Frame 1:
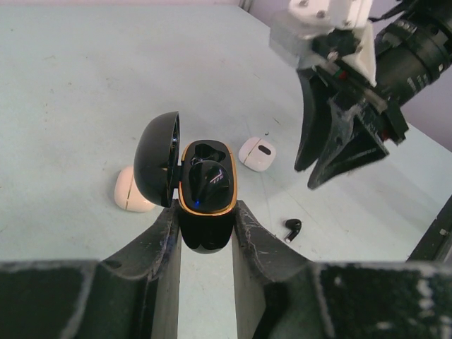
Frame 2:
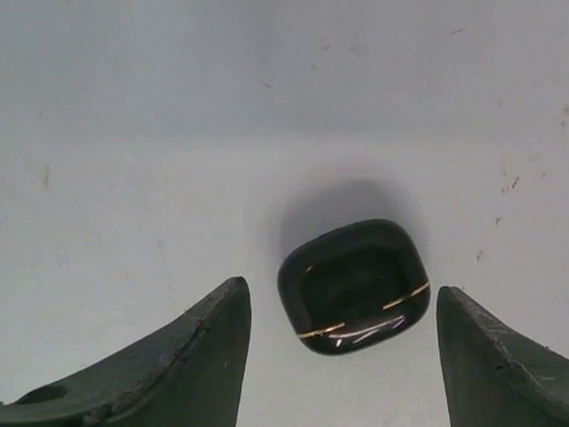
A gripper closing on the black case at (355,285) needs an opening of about 5.1 cm.
